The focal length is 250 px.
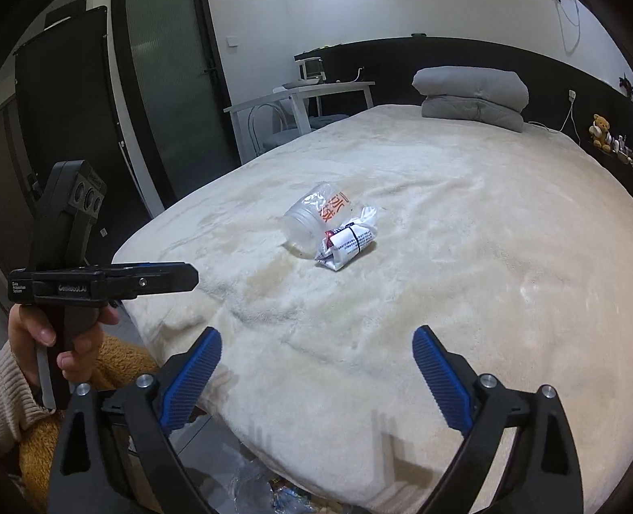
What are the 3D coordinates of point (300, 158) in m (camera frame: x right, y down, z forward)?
(-0.045, -0.283, 0.670)

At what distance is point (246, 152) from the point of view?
1.46m

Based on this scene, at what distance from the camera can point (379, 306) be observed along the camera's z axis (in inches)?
9.02

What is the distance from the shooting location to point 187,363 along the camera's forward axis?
0.08m

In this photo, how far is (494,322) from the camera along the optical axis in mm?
181

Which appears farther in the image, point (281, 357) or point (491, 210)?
point (491, 210)

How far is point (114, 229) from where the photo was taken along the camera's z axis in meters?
0.93

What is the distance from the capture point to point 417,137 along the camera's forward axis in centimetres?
72.4

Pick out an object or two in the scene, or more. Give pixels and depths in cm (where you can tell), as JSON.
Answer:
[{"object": "folded grey blanket", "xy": [472, 95], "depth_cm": 92.0}, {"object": "brown fluffy rug", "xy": [121, 363], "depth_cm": 26.8}, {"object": "clear plastic cup", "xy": [318, 216]}, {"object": "crumpled white wrapper", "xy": [348, 241], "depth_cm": 27.5}, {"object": "white desk", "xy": [314, 89], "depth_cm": 109.3}, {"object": "cream bed cover", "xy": [479, 238], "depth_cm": 27.5}]

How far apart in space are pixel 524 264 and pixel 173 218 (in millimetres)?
634

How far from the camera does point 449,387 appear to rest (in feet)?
0.24

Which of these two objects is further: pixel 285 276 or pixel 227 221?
pixel 227 221

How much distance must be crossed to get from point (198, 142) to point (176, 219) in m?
1.15

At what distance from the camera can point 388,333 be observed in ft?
0.68

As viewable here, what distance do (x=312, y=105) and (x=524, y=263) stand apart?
2211 millimetres

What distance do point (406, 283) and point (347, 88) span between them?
160.3 centimetres

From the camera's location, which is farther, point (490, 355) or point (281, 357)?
point (281, 357)

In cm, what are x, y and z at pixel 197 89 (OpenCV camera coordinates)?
(-74.7, -106.2, 116.7)
